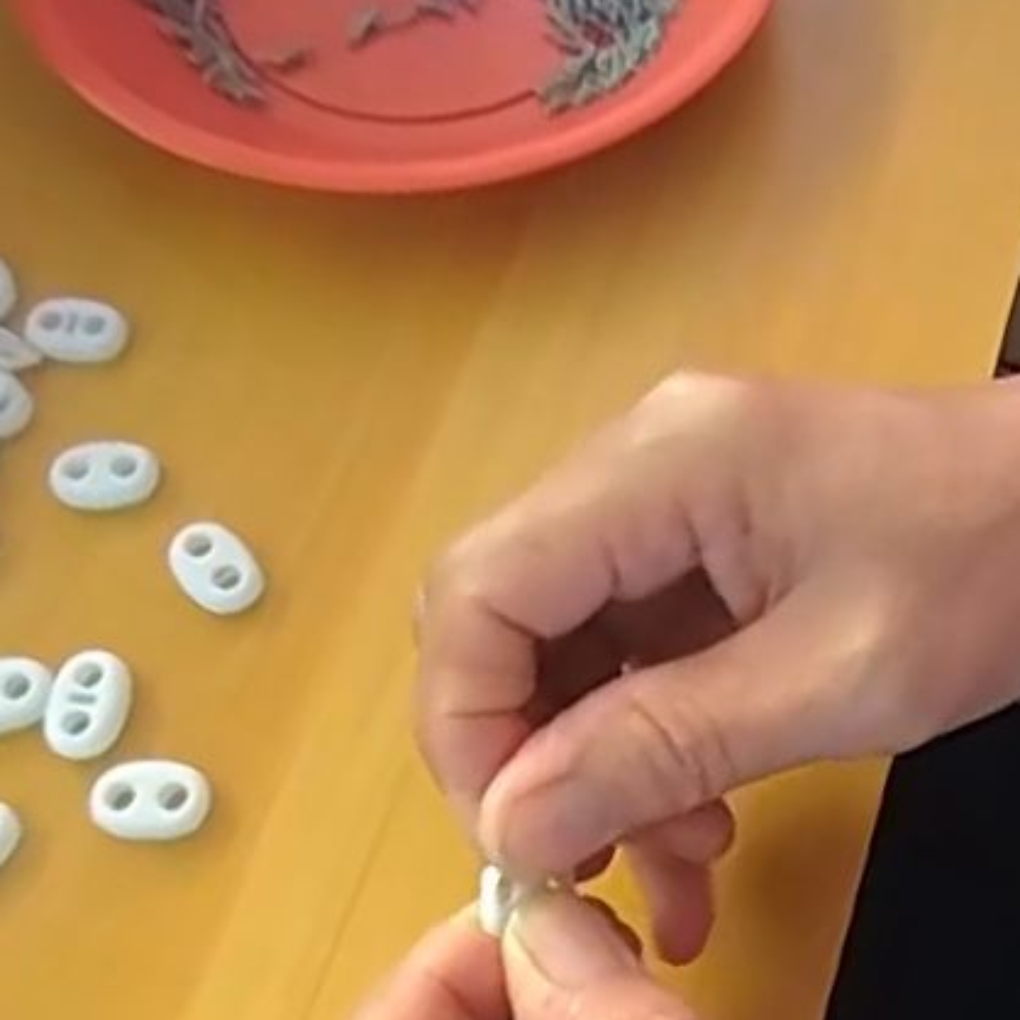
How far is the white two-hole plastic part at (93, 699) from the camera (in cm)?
28.8
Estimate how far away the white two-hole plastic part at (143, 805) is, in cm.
28.0
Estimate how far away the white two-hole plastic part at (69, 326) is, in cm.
32.7
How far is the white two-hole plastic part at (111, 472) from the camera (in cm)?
31.2
